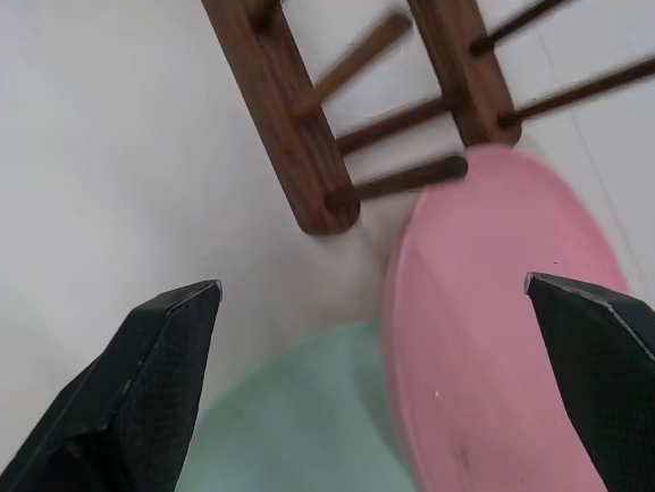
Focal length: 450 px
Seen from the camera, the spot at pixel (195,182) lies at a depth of 18.1 centimetres.
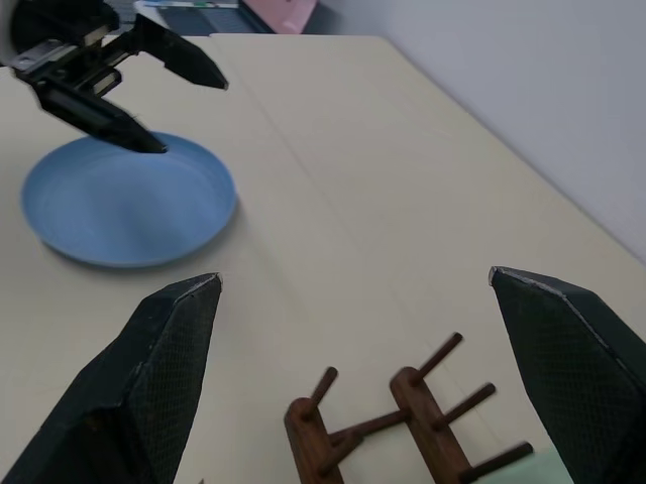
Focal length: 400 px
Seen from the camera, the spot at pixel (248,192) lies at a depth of 43.2 centimetres.
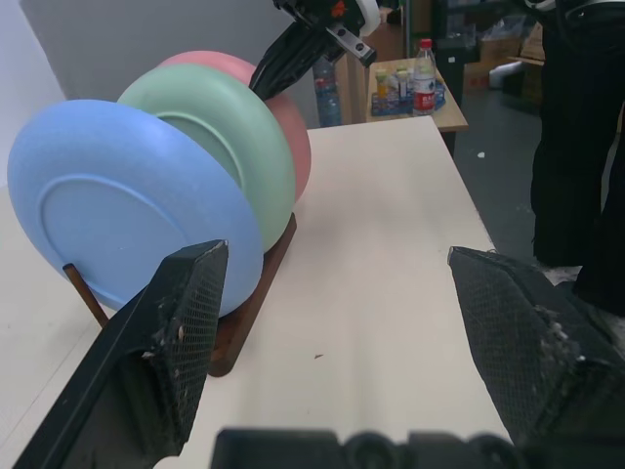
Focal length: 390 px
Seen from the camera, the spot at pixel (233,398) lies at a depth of 27.2 centimetres.
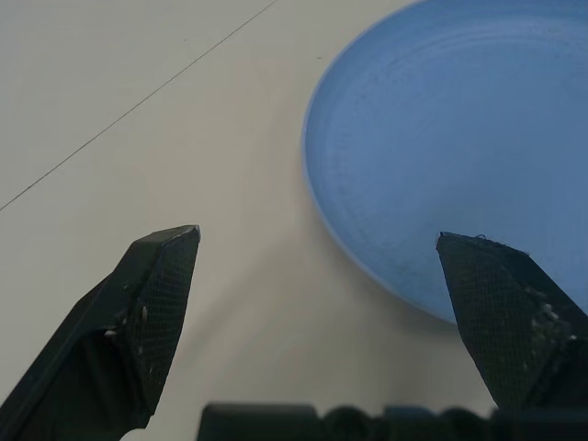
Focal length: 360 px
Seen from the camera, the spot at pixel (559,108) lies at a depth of 17.7 centimetres.
